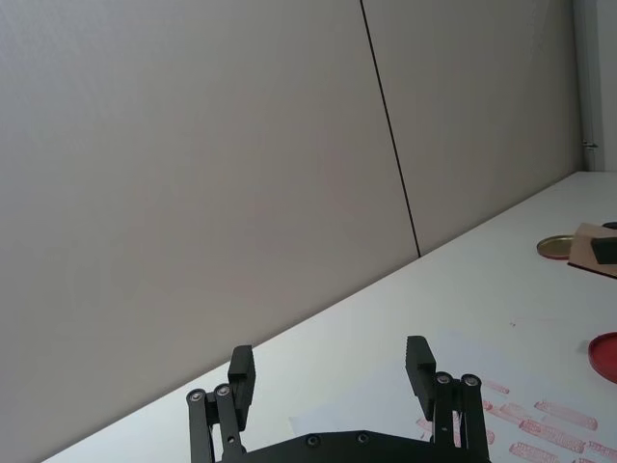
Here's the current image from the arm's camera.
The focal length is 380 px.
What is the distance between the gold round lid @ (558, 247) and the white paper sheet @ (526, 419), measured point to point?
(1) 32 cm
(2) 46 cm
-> 1
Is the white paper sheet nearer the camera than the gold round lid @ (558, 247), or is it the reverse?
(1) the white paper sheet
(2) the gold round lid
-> 1
